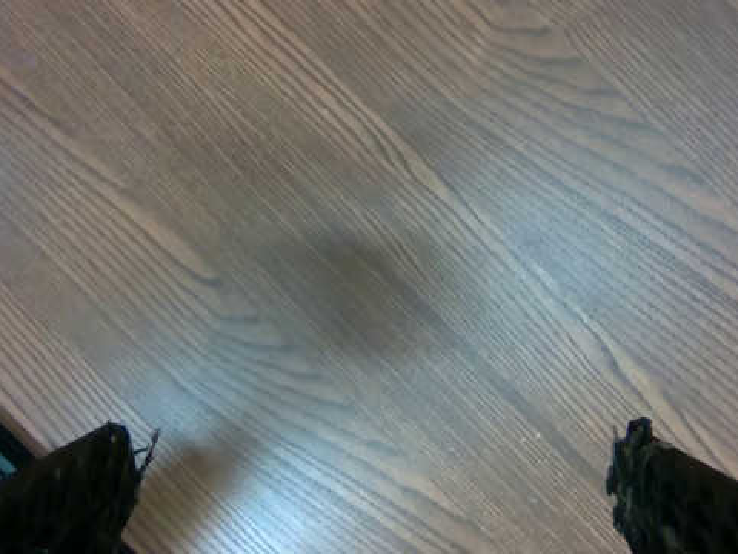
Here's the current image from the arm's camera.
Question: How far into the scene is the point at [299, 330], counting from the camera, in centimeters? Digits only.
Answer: 36

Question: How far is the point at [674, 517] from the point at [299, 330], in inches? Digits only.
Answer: 12

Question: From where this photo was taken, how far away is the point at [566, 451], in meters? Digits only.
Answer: 0.35

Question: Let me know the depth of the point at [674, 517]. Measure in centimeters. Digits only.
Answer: 8

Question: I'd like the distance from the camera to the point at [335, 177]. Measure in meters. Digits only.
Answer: 0.36

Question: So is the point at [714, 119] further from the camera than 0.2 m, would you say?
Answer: yes

